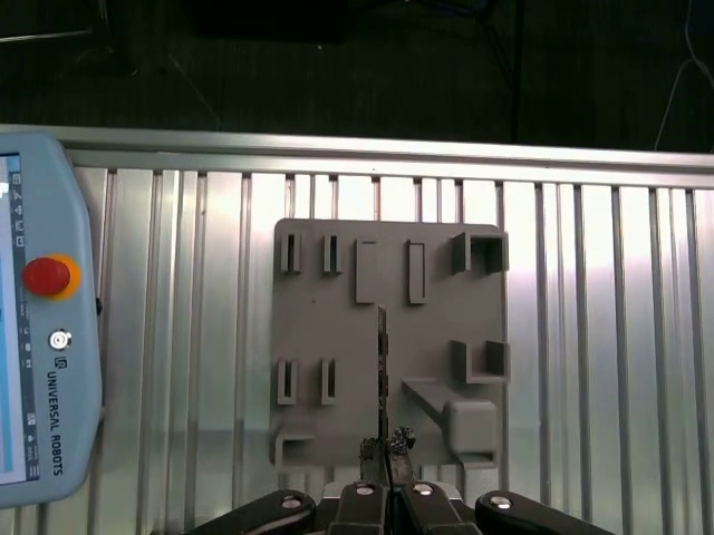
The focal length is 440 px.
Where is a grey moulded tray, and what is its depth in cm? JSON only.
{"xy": [437, 275], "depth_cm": 40.1}
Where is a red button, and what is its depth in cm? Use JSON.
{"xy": [46, 275], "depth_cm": 32.7}
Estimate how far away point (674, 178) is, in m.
0.436
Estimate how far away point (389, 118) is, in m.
1.222
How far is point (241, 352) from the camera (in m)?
0.387
